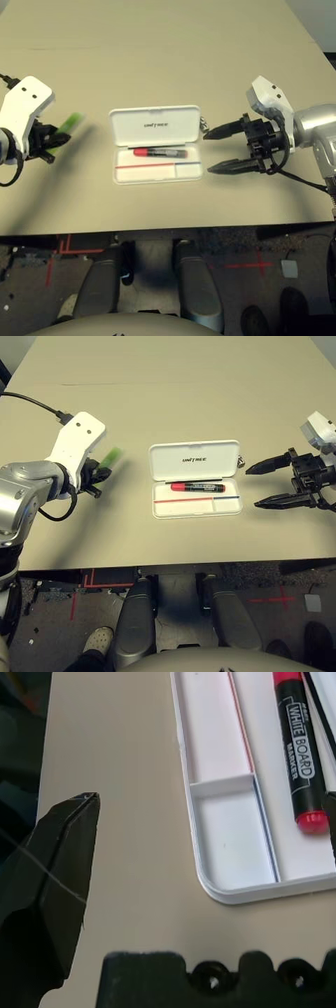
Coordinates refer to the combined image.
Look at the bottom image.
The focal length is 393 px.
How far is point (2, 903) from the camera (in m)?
0.077
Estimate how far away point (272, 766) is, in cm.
22.4
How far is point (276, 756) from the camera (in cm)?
22.7
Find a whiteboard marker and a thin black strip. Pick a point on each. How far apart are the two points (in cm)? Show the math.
Whiteboard marker: at (298, 740), depth ≈ 21.4 cm
Thin black strip: at (321, 710), depth ≈ 23.3 cm
Difference across the image ≈ 2.8 cm
Depth difference = 23.3 - 21.4 = 1.9 cm
Distance = √(difference across the image² + depth difference²) = √(2.8² + 1.9²) = 3.4 cm
